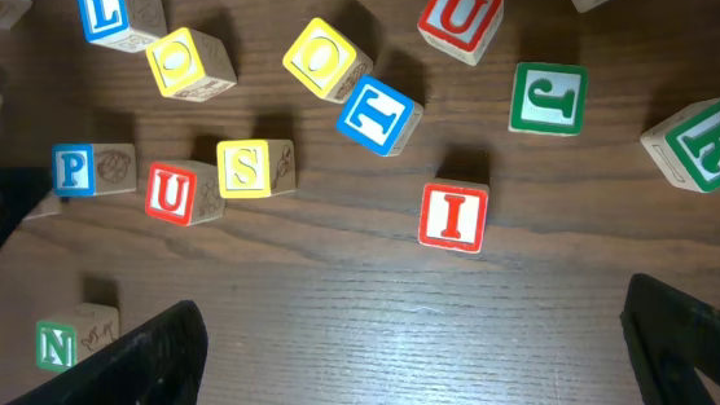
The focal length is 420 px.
For a robot that picked up the block near (707, 146), which way would it carry it to reach the wooden cube near (77, 331), left or right in the frame? left
To get the block near (707, 146) onto the wooden cube near (77, 331), is the required image direction down or up? down
Which way must the yellow-topped cube near (328, 62) move to reach the block near (707, 146), left or right? right
The block near (707, 146) is fixed in place. Closer to the camera or farther from it: which way does the wooden cube near (77, 331) have to go to reach it? closer
Take the block near (707, 146) as the reference point: in the frame, is the yellow-topped cube near (328, 62) up or down from it? up
